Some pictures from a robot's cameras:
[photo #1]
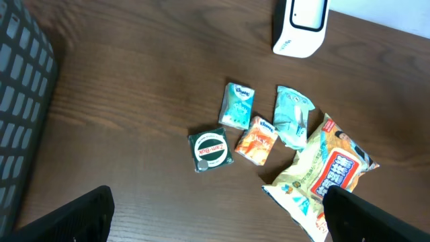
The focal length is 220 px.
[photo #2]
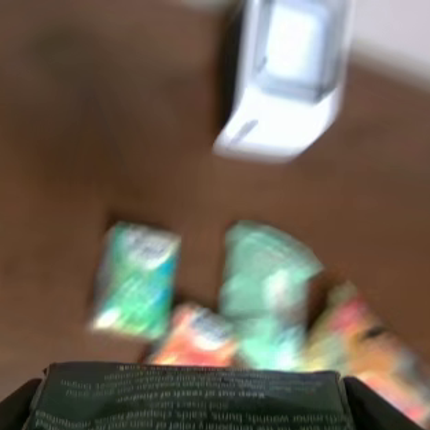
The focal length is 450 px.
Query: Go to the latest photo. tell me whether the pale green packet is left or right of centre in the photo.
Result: Left.
